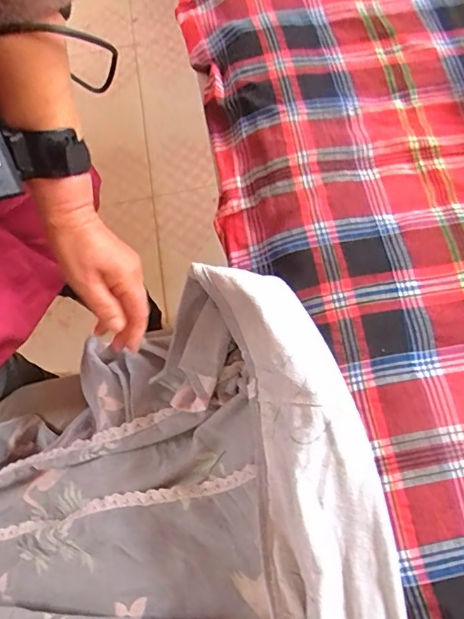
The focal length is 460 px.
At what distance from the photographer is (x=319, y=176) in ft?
1.690

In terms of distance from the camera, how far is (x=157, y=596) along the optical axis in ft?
1.467

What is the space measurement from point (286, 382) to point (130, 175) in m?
1.019

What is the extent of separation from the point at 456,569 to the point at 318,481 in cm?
13.4

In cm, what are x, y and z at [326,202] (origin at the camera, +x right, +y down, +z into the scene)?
(10.5, -11.5, 50.5)

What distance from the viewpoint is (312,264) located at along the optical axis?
0.479m

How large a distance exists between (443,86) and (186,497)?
57.0cm

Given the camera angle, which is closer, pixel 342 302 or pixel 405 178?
pixel 342 302

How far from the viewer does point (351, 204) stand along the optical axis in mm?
502

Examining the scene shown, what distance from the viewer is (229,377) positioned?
1.580 feet

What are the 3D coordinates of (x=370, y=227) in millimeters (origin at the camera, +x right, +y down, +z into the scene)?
(151, -87, 490)

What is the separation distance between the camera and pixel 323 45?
0.602 metres

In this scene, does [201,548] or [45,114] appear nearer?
[45,114]

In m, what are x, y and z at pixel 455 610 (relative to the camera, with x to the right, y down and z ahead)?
(0.179, 0.241, 0.327)

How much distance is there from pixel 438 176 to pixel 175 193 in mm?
806

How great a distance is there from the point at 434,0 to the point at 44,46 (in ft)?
1.681

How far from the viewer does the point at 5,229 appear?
0.601 metres

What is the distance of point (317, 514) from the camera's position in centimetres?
36.5

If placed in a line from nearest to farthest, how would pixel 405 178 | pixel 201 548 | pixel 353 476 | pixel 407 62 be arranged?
1. pixel 353 476
2. pixel 201 548
3. pixel 405 178
4. pixel 407 62

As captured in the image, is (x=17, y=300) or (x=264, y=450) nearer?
(x=264, y=450)

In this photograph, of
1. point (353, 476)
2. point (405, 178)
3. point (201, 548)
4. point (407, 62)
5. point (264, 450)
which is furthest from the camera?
point (407, 62)

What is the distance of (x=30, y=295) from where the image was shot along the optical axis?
2.147ft

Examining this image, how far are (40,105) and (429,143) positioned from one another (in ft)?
1.299
